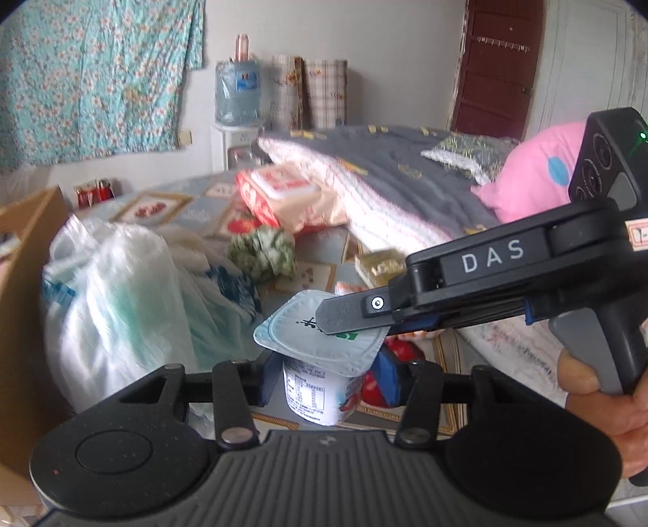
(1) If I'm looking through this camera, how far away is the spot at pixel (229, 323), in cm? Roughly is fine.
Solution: 24 centimetres.
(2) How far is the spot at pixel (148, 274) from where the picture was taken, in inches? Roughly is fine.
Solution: 7 inches.
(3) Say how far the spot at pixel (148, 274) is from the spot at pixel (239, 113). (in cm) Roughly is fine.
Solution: 158 centimetres.
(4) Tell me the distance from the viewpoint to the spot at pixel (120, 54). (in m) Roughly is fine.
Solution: 1.01 metres.
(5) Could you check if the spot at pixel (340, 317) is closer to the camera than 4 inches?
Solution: Nope.
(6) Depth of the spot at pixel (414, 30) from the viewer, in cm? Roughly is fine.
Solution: 175 centimetres.
